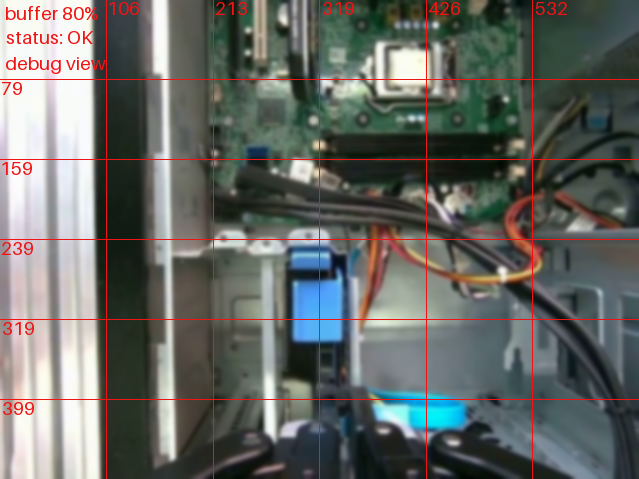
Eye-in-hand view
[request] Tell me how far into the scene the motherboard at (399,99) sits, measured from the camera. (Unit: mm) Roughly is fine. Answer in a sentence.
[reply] The estimated depth of the motherboard at (399,99) from the camera is 307 millimetres.
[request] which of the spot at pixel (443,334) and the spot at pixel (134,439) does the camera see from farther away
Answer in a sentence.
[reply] Between the spot at pixel (443,334) and the spot at pixel (134,439), the one lying at greater depth is the spot at pixel (443,334).
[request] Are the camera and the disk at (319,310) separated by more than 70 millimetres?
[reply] Yes.
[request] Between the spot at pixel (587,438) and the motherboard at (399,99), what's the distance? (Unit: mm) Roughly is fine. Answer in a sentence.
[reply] The 3D distance between the spot at pixel (587,438) and the motherboard at (399,99) comes to 266 millimetres.
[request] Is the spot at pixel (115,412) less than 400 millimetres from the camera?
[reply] Yes.
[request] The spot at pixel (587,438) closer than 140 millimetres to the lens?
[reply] No.
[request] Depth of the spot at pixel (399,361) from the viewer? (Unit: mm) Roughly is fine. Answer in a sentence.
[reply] Looking through the camera, the spot at pixel (399,361) is about 326 millimetres away.
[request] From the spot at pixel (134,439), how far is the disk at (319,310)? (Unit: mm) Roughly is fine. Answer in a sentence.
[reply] The segment joining the spot at pixel (134,439) and the disk at (319,310) has a length of 87 millimetres.
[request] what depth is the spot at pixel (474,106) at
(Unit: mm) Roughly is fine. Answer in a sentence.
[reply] Along the camera's viewing axis, the spot at pixel (474,106) is 313 millimetres out.
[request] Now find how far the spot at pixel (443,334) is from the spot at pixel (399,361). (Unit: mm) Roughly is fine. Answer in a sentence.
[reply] In the real scene, the spot at pixel (399,361) and the spot at pixel (443,334) are separated by 43 millimetres, point to point.
